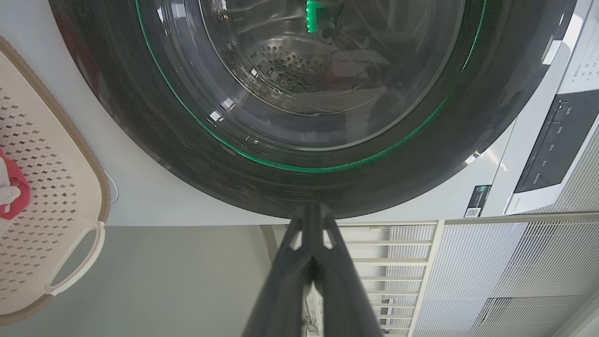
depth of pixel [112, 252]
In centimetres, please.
About 61.1 cm.
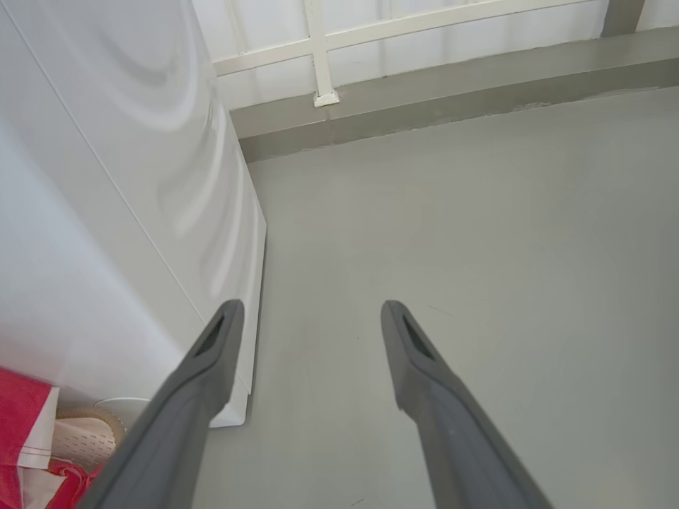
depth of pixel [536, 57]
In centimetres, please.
About 105.2 cm.
